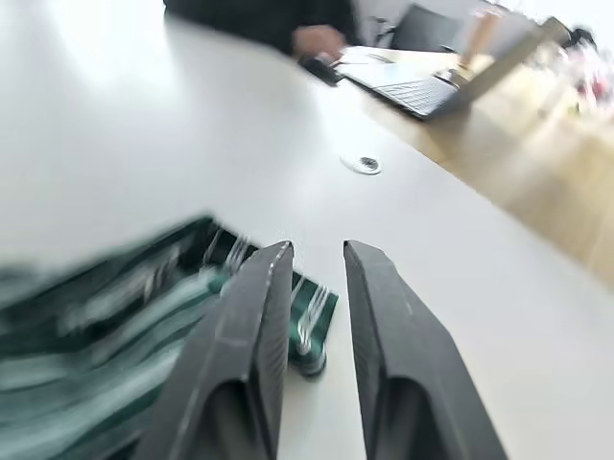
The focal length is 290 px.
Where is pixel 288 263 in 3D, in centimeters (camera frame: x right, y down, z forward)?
(-0.7, 0.6, 8.9)

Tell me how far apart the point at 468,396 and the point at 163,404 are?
0.177ft

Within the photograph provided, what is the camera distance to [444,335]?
0.198 ft

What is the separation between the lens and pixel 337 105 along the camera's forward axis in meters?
0.534

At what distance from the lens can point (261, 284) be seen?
0.070 meters

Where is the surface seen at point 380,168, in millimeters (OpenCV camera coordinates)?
(99, -106, 414)

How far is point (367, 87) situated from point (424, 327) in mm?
694

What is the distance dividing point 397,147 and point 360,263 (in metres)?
0.442

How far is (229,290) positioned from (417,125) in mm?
587

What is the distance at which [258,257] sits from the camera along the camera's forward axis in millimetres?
84

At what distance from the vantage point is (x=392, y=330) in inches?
2.37

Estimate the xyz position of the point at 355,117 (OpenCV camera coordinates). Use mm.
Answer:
(79, -223, 519)

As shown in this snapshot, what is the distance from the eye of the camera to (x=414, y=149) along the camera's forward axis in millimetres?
482

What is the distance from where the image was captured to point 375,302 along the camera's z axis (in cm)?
6.5

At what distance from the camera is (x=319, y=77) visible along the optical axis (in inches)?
24.31

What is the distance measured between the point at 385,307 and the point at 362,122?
0.506m

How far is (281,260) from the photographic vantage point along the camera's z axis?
84mm
